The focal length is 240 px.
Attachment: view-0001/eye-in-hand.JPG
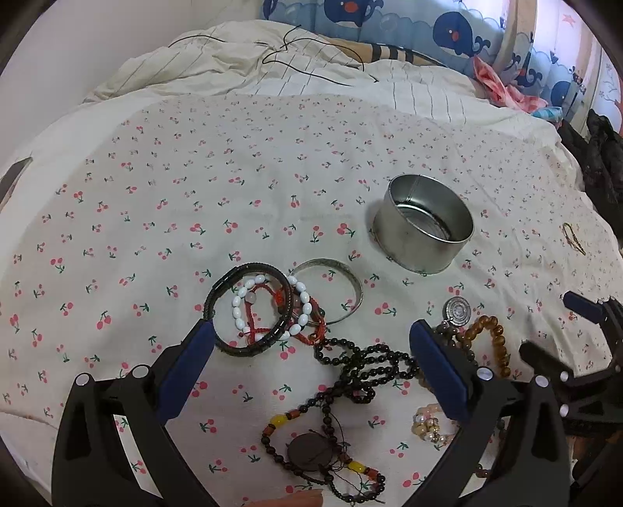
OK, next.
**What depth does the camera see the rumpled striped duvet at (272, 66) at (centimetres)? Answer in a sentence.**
Looking through the camera, the rumpled striped duvet at (272, 66) is about 54.0 centimetres away.

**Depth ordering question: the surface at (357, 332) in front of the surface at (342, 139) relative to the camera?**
yes

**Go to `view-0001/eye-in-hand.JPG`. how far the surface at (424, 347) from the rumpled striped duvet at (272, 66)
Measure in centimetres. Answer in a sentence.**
The estimated distance from the rumpled striped duvet at (272, 66) to the surface at (424, 347) is 76.1 centimetres.

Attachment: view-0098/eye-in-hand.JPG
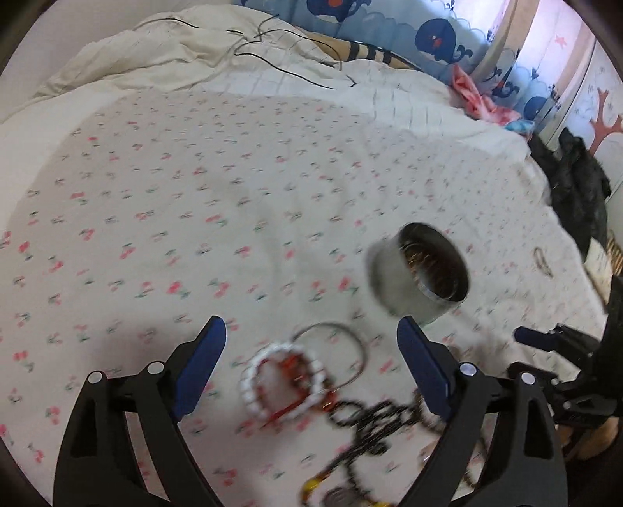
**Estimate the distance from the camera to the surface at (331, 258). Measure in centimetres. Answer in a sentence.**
The distance from the camera to the surface at (331, 258) is 22.5 centimetres.

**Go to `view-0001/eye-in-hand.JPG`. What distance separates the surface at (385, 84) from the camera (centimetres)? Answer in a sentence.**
The distance between the lens and the surface at (385, 84) is 49.5 centimetres.

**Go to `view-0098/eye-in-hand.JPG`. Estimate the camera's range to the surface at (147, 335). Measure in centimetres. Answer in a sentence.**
From the lens, the surface at (147, 335) is about 13.6 centimetres away.

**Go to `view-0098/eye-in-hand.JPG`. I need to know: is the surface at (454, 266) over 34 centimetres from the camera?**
no

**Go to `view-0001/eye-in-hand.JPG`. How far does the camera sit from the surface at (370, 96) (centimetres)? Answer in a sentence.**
The image puts the surface at (370, 96) at a depth of 47.2 centimetres.

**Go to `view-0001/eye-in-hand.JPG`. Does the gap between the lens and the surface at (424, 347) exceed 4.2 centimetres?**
yes

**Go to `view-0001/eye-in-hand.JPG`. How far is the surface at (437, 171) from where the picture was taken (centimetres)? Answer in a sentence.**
Seen from the camera, the surface at (437, 171) lies at a depth of 32.9 centimetres.

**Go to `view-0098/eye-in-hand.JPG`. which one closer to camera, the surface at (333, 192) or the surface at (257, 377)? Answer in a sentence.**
Between the surface at (333, 192) and the surface at (257, 377), the one that comes first in depth is the surface at (257, 377).

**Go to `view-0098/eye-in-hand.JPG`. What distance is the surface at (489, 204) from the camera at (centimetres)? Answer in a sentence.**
The z-distance from the camera to the surface at (489, 204) is 38.6 centimetres.

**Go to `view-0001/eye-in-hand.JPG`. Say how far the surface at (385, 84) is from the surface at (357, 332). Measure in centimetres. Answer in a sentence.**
Between the surface at (385, 84) and the surface at (357, 332), the distance is 61.8 centimetres.

